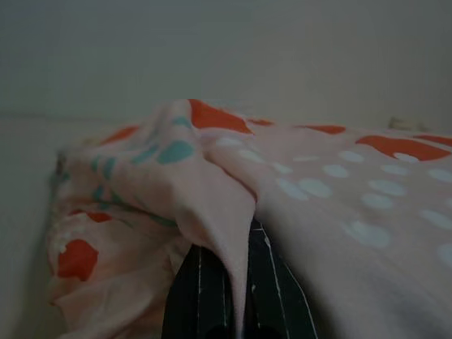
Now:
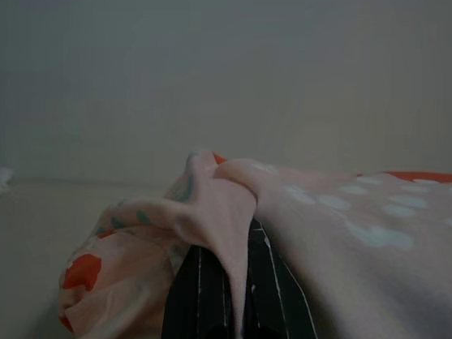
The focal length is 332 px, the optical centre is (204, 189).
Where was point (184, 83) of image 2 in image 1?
[122, 8]
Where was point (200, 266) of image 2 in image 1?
on the gripper
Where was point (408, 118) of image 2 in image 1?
[358, 47]
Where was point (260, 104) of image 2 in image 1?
[204, 31]
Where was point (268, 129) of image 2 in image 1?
[215, 60]
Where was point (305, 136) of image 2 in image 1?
[255, 68]
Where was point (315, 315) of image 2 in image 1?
on the gripper
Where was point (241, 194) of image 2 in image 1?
moved
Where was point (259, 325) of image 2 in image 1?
on the gripper
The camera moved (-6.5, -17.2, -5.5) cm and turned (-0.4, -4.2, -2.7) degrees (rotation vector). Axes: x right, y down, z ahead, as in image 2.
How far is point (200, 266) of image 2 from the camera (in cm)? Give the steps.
Same point in image 1: it moves with the camera, so can't triangulate
Depth by eye: about 7.6 cm
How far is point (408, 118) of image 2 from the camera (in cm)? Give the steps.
Same point in image 1: (358, 47)
Lens distortion: small
With the camera's turn undone = (358, 47) rotated by (0.4, 4.2, 2.7) degrees = (396, 47)
Disparity in y = 47 - 118 = -71 px
Pixels from centre = 47 - 189 = -142 px
Depth = (focal length * move down - pixels from centre * move ahead) / disparity = (332 * (-17.2) - (-142) * (-5.5)) / (-71) = (-5710.4 - 781) / (-71) = -6491.4 / (-71) = 91.4 cm
